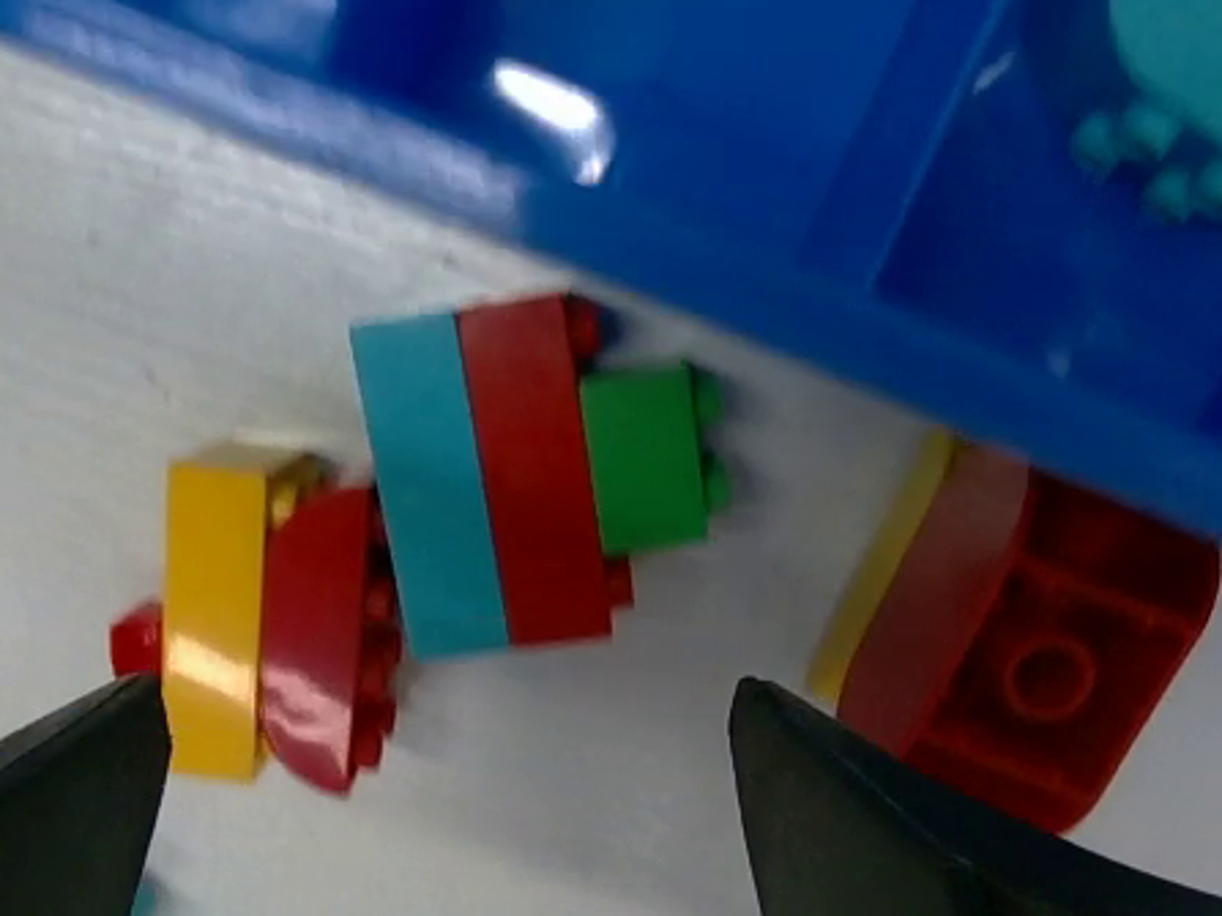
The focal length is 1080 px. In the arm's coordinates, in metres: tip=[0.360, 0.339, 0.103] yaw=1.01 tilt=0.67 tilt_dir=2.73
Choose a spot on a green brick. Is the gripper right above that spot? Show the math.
Green brick: at (646, 414)
Spot straight below the gripper: (488, 615)
Offset right in the image ≈ 0.028 m
Offset up in the image ≈ 0.036 m
Image right, in the arm's axes = (cos(yaw), sin(yaw)) = (cos(1.01), sin(1.01)) = (0.532, 0.847)
Image up, in the arm's axes = (-sin(yaw), cos(yaw)) = (-0.847, 0.532)
Move = offset right * image right + offset up * image up = 0.028 * (0.532, 0.847) + 0.036 * (-0.847, 0.532) = (-0.016, 0.043) m
Target = tip + move = (0.360, 0.339) + (-0.016, 0.043) = (0.344, 0.382) m
Distance to move = sqrt((-0.016)^2 + 0.043^2) = 0.046 m
Lined up (within 0.02 m)? 0.046 >= 0.02, so no
